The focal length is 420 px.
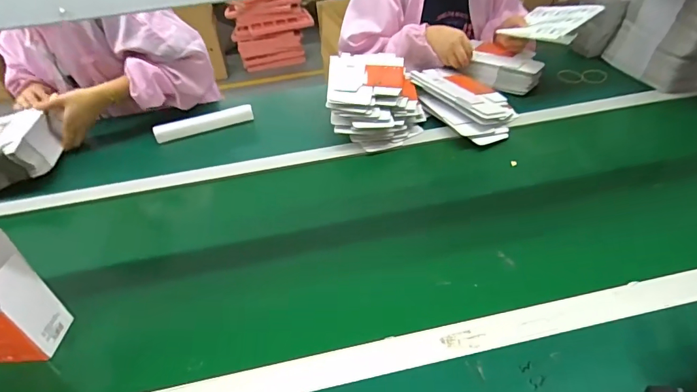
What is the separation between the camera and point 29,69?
1.044 m

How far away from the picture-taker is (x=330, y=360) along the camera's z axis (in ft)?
1.618

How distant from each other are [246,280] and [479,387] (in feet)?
1.208

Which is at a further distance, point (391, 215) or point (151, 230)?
point (151, 230)

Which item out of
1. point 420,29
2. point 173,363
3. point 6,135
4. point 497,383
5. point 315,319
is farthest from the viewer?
point 420,29

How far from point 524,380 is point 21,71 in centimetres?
127.4

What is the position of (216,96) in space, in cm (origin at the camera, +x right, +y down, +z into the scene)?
(-33.9, -25.6, 108.1)

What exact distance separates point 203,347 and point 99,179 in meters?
0.480

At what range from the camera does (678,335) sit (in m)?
0.458

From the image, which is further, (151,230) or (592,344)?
(151,230)

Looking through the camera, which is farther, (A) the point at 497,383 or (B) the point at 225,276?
(B) the point at 225,276

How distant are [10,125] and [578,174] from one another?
1105 mm

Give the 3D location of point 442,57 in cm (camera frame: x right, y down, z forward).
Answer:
(21.9, -32.4, 98.0)

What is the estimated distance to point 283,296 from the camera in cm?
66.6

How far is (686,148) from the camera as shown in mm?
1038

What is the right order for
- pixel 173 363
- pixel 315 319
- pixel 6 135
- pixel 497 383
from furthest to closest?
1. pixel 6 135
2. pixel 315 319
3. pixel 173 363
4. pixel 497 383

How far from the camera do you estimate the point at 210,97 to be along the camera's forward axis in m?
1.056

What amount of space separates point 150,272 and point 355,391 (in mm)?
350

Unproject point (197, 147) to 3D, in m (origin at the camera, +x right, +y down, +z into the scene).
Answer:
(-0.329, -0.106, 0.917)

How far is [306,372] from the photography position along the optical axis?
47.5 cm

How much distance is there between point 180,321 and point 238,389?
0.667ft

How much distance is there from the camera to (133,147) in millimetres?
908

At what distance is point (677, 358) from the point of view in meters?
0.440
